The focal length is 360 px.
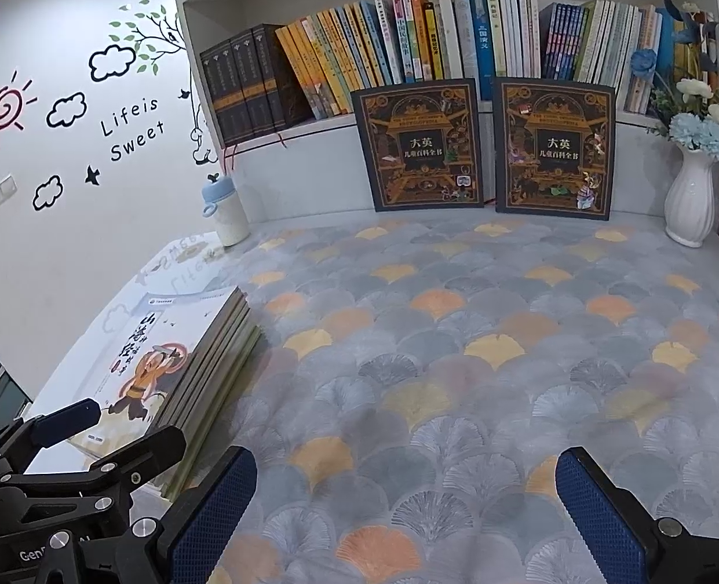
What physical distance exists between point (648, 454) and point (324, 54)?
0.742 meters

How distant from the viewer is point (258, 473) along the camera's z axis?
0.261m

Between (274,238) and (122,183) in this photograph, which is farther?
(122,183)

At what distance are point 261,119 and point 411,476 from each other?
0.678m

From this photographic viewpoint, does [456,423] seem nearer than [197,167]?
Yes

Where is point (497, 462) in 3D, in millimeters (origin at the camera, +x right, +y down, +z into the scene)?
(98, 121, 222)

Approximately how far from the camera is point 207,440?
302 mm

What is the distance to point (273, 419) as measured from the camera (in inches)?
11.98

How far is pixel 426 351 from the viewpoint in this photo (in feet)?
1.088

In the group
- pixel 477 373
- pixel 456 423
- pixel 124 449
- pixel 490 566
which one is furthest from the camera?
pixel 477 373

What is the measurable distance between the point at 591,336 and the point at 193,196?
7.211 ft

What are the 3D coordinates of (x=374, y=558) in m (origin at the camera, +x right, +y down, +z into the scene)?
(0.005, 0.172, 0.186)

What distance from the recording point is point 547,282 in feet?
1.233

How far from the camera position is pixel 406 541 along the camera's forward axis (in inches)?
7.53

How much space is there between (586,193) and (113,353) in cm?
70.9

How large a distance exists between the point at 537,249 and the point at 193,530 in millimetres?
485

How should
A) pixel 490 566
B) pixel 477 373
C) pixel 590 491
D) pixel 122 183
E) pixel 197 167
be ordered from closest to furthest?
pixel 590 491 → pixel 490 566 → pixel 477 373 → pixel 122 183 → pixel 197 167

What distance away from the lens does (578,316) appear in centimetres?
31.9

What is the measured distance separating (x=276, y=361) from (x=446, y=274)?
8.88 inches

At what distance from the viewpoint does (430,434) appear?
0.257 metres

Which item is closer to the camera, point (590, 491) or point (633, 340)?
point (590, 491)

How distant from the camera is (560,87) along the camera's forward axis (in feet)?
1.369

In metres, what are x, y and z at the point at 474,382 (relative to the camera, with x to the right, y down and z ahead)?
(0.098, 0.076, 0.288)
